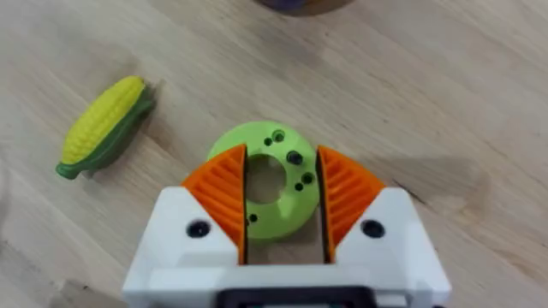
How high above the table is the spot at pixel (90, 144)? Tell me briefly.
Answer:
The spot at pixel (90, 144) is 1.1 in above the table.
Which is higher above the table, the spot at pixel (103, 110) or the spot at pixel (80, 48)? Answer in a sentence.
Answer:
Of the spot at pixel (103, 110) and the spot at pixel (80, 48), the spot at pixel (103, 110) is higher.
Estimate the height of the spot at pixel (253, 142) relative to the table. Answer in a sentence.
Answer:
Measured up from the table, the spot at pixel (253, 142) is at 0.8 in.
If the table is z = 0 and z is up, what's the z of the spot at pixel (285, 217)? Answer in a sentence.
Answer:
Relative to the table, the height of the spot at pixel (285, 217) is 0.8 in.
